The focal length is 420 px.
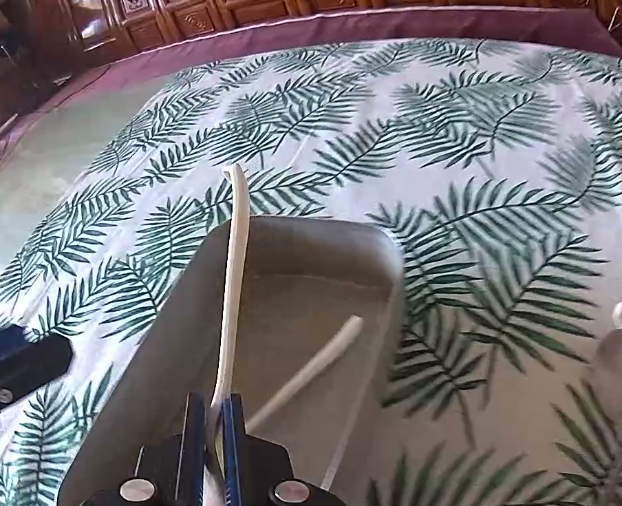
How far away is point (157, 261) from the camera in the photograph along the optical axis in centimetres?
33.8

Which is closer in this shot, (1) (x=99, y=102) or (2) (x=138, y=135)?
(2) (x=138, y=135)

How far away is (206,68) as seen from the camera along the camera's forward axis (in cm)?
64.6

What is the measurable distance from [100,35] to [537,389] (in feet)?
5.891

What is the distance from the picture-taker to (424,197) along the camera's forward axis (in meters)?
0.319

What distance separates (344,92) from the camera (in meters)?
0.466

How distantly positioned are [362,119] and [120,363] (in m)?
0.319

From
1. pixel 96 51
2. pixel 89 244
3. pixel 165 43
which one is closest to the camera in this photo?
pixel 89 244

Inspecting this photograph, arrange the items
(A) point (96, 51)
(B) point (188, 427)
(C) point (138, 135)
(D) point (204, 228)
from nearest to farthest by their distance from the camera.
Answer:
(B) point (188, 427) < (D) point (204, 228) < (C) point (138, 135) < (A) point (96, 51)

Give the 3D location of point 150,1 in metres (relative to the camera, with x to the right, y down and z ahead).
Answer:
(-0.509, -0.928, 1.254)

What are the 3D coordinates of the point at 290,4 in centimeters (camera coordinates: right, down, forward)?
(-2.1, -75.8, 113.9)

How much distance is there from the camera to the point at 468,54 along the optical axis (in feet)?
1.574

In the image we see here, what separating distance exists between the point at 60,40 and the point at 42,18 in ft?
0.503

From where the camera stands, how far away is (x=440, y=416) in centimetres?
20.4

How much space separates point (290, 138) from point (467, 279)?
239 mm

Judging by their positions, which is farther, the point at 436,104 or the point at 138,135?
the point at 138,135

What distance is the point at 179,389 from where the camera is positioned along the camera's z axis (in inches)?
9.22

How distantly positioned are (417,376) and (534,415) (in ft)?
0.236

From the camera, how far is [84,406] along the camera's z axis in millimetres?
250

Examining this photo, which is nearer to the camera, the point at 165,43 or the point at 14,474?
the point at 14,474

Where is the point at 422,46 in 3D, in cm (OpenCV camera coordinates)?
(16.2, -27.7, 51.4)

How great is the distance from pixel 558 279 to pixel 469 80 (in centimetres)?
28.2

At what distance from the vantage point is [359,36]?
88.4 cm
